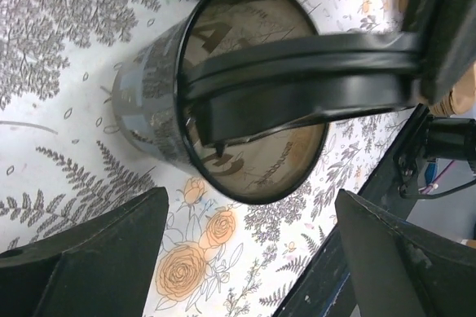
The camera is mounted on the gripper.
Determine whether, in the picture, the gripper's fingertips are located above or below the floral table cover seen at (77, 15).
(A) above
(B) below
(B)
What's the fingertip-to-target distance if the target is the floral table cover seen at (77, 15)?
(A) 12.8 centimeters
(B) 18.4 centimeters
(A)
